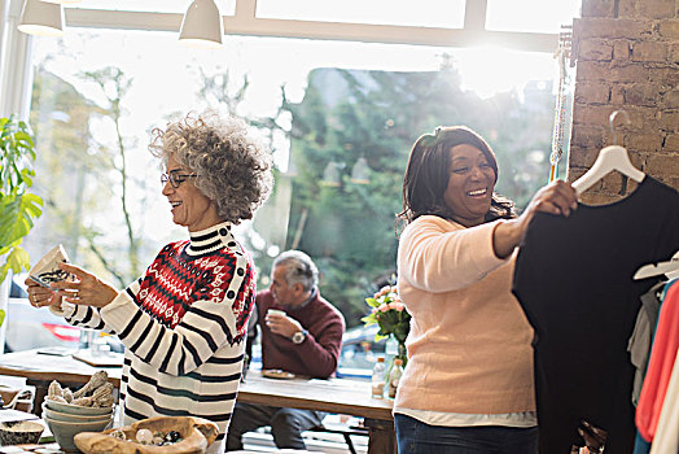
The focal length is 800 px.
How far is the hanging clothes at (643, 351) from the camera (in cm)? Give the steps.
Edge pixels: (663, 281), (633, 405)
Physical size ~ 27.4 cm
Apparent size = sqrt((663 - 633)**2 + (405 - 281)**2) = 128 px
Depth = focal length * physical size / apparent size = 800 * 27.4 / 128 = 171.2 cm
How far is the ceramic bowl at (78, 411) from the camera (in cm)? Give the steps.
Edge pixels: (43, 409), (113, 416)
Physical size ~ 16.7 cm
Apparent size = sqrt((113 - 43)**2 + (416 - 409)**2) = 70 px
Depth = focal length * physical size / apparent size = 800 * 16.7 / 70 = 190.9 cm
